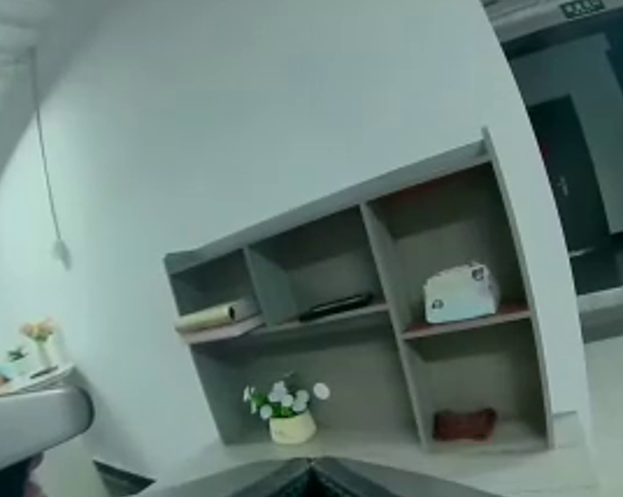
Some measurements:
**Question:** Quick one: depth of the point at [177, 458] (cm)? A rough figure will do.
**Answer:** 122 cm

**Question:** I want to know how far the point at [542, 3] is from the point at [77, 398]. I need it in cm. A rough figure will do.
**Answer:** 340 cm

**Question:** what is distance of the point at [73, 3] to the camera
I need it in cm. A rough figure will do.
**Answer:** 135 cm

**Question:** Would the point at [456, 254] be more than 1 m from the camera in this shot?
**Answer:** no

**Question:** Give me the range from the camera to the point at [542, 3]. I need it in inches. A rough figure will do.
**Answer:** 84 in

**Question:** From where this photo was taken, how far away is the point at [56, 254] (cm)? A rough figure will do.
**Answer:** 151 cm

